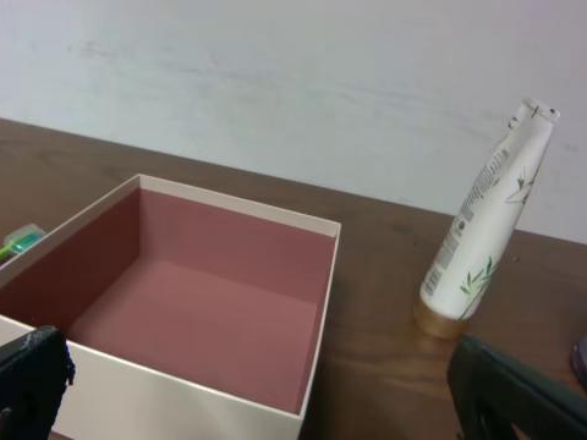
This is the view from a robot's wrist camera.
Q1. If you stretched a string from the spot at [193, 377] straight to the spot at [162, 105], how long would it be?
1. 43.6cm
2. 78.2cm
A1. 1

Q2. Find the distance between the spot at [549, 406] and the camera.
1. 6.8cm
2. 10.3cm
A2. 1

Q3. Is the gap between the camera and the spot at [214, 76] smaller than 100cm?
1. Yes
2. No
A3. 1

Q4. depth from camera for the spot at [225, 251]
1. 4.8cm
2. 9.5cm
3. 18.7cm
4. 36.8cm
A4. 4

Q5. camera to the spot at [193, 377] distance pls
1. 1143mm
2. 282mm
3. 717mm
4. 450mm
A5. 2

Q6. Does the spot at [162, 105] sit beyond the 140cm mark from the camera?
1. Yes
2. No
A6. 2

